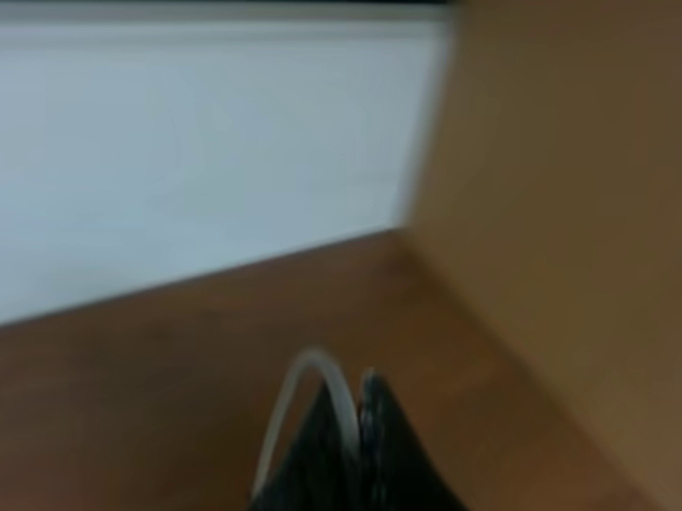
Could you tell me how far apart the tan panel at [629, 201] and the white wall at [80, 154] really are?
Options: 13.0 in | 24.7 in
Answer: 24.7 in
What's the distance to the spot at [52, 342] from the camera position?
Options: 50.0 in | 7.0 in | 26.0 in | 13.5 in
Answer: 26.0 in
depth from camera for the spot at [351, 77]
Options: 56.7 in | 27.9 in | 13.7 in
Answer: 27.9 in
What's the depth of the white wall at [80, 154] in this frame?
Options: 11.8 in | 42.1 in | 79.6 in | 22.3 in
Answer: 22.3 in
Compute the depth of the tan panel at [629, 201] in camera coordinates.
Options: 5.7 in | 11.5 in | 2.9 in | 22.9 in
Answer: 22.9 in
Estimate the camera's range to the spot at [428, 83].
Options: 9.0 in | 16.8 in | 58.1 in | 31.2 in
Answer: 31.2 in
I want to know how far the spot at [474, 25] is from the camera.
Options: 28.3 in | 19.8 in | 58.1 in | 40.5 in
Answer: 28.3 in
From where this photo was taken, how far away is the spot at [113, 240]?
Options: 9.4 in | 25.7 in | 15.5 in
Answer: 25.7 in
